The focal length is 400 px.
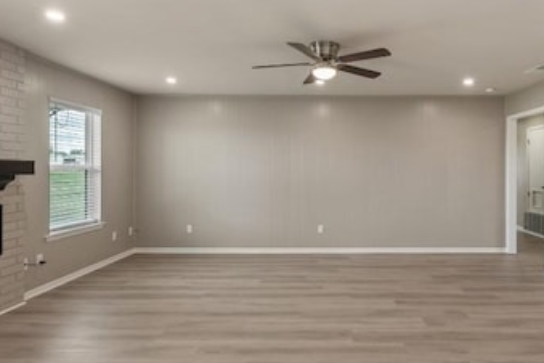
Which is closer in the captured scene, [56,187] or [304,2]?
[304,2]

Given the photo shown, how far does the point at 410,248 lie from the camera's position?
644 centimetres

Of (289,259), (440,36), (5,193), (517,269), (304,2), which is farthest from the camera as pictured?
(289,259)

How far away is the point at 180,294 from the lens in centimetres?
470

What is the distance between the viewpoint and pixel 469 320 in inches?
138

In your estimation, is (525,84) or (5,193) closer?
(5,193)

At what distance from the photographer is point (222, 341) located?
134 inches

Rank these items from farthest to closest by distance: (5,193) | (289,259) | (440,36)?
(289,259), (5,193), (440,36)

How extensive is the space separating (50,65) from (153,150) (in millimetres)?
2215

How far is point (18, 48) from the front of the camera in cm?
442

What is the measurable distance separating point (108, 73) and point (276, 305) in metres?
3.56

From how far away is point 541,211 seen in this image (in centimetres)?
770

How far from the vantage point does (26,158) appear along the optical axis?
182 inches

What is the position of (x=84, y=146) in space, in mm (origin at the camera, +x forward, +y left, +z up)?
(5860, 2458, 485)

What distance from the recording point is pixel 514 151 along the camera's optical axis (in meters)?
6.08

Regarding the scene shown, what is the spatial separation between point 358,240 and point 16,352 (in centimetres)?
465

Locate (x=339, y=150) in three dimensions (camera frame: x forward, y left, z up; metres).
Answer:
(6.52, -1.16, 0.53)

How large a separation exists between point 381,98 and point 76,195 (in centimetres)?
464

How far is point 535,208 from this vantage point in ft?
26.1

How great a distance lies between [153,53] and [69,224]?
8.40ft

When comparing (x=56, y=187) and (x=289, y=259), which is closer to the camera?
(x=56, y=187)

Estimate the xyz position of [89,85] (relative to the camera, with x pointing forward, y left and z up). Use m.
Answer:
(5.69, 2.34, 1.28)

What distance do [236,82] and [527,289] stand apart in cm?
451
